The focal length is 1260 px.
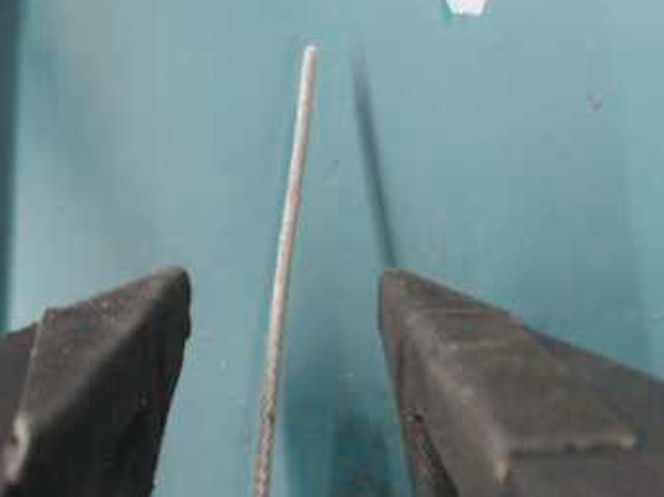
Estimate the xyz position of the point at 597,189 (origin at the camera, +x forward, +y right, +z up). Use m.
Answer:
(0.195, 0.041, 0.009)

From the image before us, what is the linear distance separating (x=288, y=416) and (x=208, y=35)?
6.4cm

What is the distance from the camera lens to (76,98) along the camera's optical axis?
0.204 metres

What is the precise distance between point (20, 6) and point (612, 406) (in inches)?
5.68

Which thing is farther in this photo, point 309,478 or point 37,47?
point 37,47

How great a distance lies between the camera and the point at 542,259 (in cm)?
19.3

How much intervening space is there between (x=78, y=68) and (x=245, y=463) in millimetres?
70

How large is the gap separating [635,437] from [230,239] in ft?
0.372

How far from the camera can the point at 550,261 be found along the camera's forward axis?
192 millimetres

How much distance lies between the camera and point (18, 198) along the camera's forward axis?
0.200m

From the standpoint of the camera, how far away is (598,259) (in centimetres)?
19.2

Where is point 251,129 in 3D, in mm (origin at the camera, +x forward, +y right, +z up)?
(201, -13, 19)

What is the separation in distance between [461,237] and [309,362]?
1.18 inches

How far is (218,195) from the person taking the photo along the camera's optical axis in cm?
19.8

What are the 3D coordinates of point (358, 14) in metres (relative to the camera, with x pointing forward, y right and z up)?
(0.205, 0.004, 0.038)

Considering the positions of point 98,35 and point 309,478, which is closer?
point 309,478

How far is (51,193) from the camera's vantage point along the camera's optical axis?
0.200 m

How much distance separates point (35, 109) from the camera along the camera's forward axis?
0.204 metres

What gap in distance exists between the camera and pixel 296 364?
0.190m

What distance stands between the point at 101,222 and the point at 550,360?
4.17 inches
